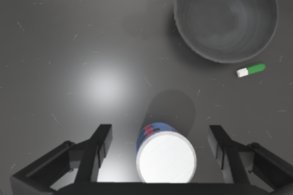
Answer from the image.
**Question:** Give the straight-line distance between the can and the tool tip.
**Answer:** 4.7 inches

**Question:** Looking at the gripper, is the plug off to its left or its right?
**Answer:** right

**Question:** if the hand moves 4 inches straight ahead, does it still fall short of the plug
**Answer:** yes

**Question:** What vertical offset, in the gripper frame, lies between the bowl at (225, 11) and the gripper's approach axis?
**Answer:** up 3.6 inches

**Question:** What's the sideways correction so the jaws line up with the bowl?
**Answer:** right 4.7 inches

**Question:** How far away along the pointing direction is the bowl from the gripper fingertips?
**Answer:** 10.8 inches

